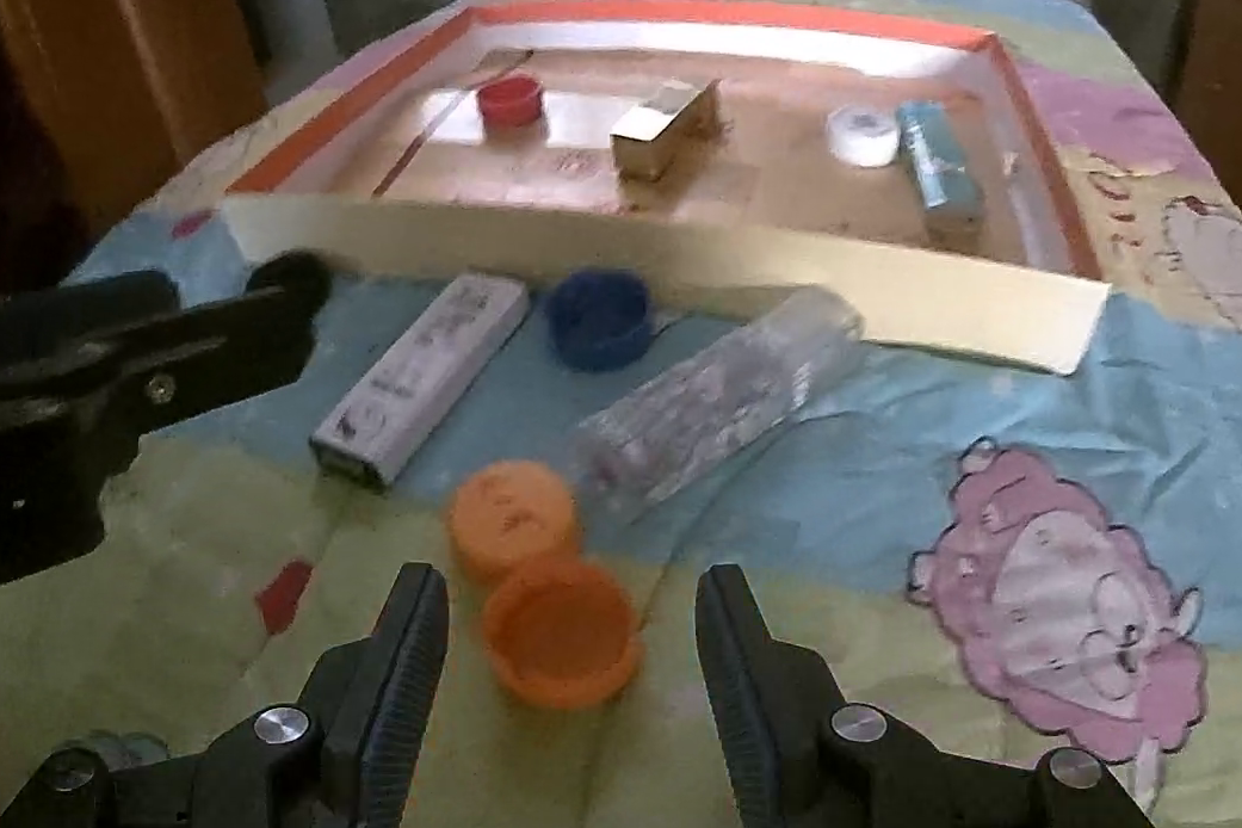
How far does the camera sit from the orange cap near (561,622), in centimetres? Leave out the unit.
14

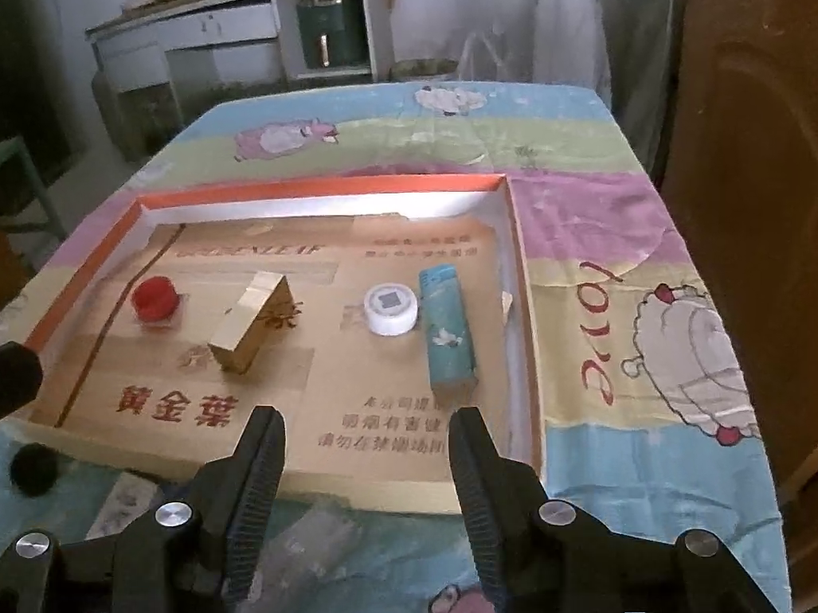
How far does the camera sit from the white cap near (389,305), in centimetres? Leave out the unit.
26

